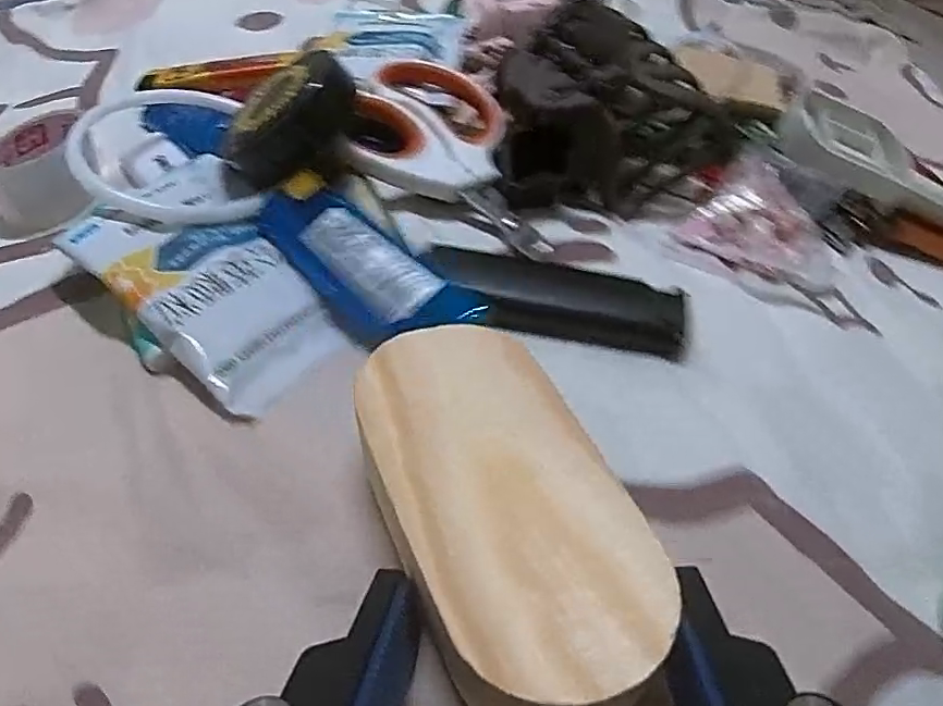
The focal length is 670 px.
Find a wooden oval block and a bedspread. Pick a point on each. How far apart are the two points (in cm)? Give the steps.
Wooden oval block: at (547, 581), depth ≈ 10.4 cm
Bedspread: at (38, 546), depth ≈ 11.7 cm
Offset across the image ≈ 11.1 cm
Depth offset = 11.7 - 10.4 = 1.3 cm
Distance = √(offset across the image² + depth offset²) = √(11.1² + 1.3²) = 11.2 cm
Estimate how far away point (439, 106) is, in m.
0.218
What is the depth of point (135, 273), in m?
0.151
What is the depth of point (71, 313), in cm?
16.0
